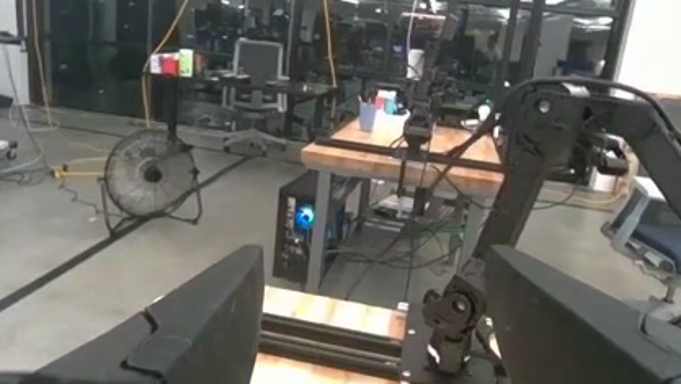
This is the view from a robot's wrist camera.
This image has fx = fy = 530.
Can you tell me which is farther away, the surface at <110, 8> or the surface at <632, 190>? Format: JSON
Answer: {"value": "surface at <110, 8>"}
At what distance from the camera does the surface at <498, 254> appear? Give it in m. Format: JSON
Answer: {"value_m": 0.10}
the depth at the surface at <134, 213>? Give it in m. Format: JSON
Answer: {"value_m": 3.21}
Where along the depth axis is the surface at <363, 370>, counting from the camera? Give it in m. Format: JSON
Answer: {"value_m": 0.73}
Please give distance of the surface at <110, 8> from the surface at <363, 370>. Give it in m. Format: JSON
Answer: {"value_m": 4.99}
